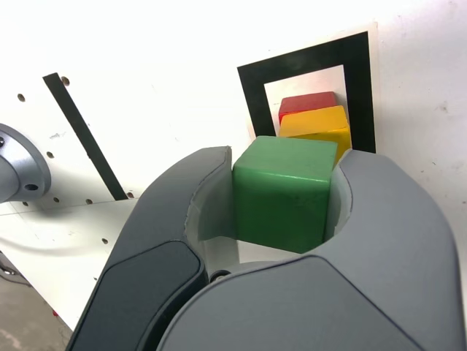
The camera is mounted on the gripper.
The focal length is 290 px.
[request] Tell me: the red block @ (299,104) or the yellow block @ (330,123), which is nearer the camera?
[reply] The yellow block
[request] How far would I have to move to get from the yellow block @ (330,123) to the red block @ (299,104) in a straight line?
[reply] About 52 mm
